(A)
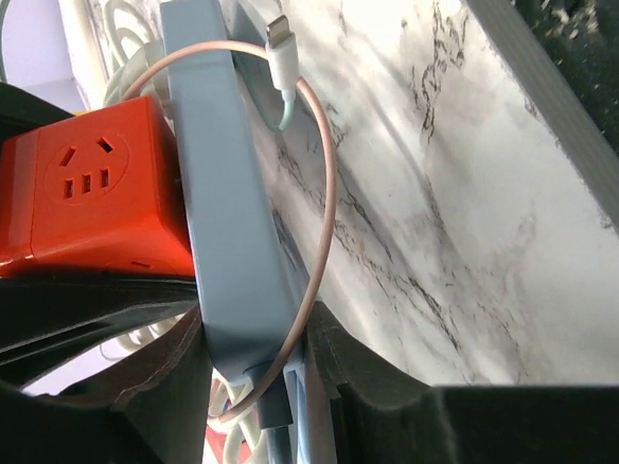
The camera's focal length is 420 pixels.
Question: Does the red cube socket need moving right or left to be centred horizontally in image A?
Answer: right

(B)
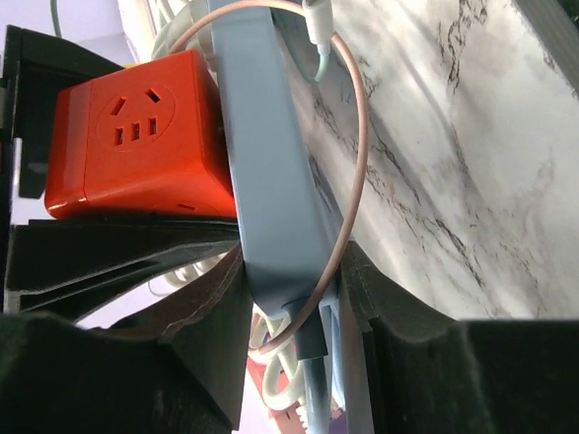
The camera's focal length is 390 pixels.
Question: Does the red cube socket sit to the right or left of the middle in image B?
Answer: left

